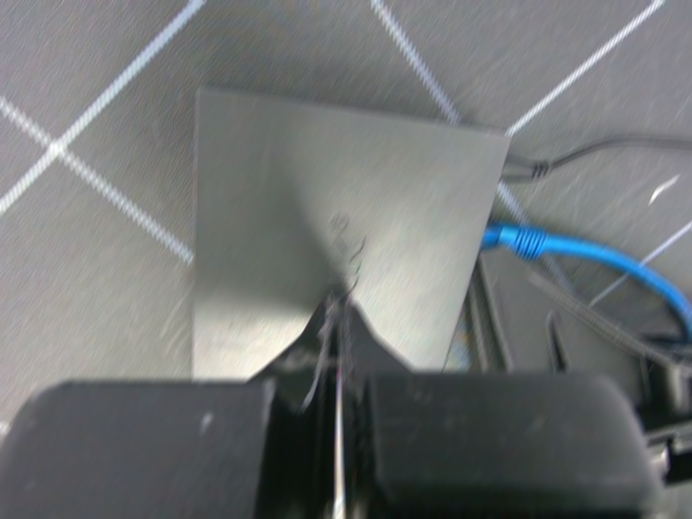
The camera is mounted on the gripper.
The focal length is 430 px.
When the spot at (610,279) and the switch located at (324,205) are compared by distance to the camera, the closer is the switch located at (324,205).
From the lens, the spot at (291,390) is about 8 cm away.
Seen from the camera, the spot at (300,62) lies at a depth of 14 cm.
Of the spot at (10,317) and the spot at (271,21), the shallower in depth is the spot at (271,21).
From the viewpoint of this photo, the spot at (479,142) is 14 cm away.
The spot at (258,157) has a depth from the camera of 13 cm.
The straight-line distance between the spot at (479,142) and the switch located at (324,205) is 6 cm.
